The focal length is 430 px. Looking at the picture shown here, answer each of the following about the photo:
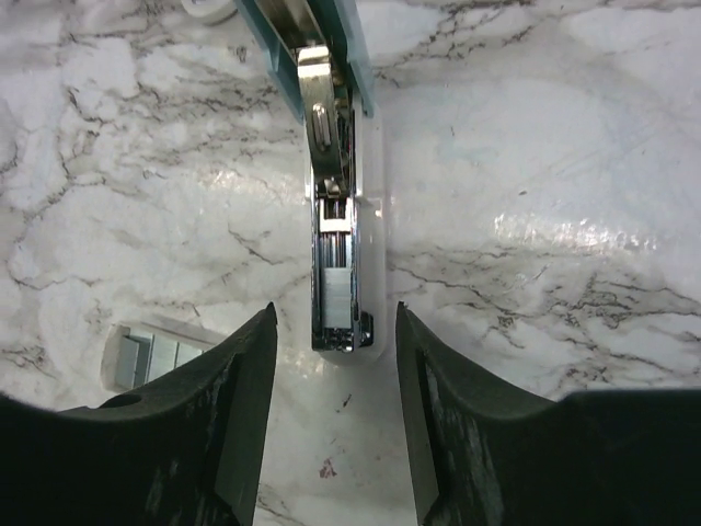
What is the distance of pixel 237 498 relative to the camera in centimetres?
9.8

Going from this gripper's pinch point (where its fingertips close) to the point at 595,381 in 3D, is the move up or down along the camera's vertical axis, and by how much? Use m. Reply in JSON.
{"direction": "down", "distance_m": 0.023}

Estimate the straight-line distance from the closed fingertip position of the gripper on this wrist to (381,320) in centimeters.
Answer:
3.1

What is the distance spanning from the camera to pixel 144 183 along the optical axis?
20.0 cm

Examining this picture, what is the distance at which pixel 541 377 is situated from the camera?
0.527 feet

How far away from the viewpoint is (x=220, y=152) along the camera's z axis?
0.191 metres

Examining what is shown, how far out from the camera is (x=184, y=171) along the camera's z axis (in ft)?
0.639

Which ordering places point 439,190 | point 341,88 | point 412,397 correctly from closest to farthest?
point 412,397
point 341,88
point 439,190

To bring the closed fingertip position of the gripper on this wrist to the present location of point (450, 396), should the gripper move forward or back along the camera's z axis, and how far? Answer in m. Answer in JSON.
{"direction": "back", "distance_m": 0.072}

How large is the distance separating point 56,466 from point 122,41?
218 mm

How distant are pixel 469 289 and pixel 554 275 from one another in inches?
1.24

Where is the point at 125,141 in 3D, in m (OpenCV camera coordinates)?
(-0.108, -0.058, 0.202)

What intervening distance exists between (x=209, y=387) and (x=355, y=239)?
8.0cm

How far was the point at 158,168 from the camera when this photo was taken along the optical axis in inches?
7.79

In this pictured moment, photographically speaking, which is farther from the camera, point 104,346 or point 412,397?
point 104,346

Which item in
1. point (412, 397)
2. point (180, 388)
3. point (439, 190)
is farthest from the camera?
point (439, 190)

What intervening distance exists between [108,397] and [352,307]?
138 millimetres

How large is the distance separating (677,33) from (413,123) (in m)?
0.096

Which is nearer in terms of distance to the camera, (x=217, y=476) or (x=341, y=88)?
(x=217, y=476)

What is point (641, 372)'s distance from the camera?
153 mm

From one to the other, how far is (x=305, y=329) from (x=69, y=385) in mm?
127

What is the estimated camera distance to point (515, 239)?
0.163m

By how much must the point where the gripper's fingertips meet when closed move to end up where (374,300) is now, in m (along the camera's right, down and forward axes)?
(0.014, -0.005, 0.026)

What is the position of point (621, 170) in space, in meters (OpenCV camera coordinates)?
(0.097, -0.034, 0.155)

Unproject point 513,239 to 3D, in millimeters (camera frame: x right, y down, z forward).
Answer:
(61, -10, 163)

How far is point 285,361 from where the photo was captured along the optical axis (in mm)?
184

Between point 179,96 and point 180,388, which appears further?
point 179,96
